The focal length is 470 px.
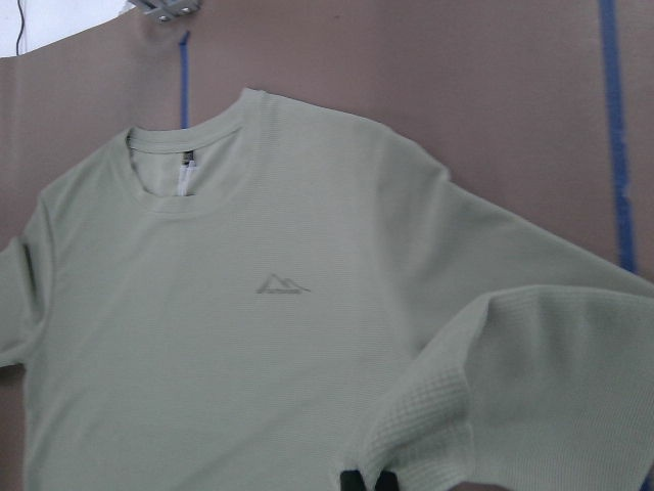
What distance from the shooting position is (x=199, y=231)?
19.38 inches

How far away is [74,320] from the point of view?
563 mm

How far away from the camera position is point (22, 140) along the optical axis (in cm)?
64.0

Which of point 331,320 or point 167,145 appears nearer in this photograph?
point 331,320

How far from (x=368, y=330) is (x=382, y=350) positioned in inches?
0.80

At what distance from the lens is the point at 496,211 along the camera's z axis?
0.365 meters

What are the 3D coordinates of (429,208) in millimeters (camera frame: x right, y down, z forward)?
(83, -29, 388)

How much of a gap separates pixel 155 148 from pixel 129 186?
2.19 inches

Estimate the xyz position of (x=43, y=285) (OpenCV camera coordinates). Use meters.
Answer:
(-0.359, 0.053, 0.595)

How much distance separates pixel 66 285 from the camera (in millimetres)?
575

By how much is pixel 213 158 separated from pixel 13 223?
341 mm

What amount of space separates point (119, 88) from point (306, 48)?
0.832 ft

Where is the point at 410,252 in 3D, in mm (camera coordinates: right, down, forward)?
(68, 7, 392)

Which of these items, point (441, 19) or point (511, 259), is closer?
point (511, 259)

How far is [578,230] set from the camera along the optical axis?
0.339 meters

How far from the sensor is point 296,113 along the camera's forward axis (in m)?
0.450

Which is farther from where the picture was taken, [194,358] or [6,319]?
[6,319]

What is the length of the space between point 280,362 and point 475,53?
314 millimetres

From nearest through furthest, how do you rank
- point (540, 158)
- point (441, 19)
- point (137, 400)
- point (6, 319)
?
1. point (540, 158)
2. point (441, 19)
3. point (137, 400)
4. point (6, 319)

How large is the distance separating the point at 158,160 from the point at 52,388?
12.06 inches

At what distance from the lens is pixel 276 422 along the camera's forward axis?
0.433 meters

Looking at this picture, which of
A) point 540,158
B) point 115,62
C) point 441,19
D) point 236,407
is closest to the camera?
point 540,158

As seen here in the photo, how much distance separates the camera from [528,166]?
14.07 inches
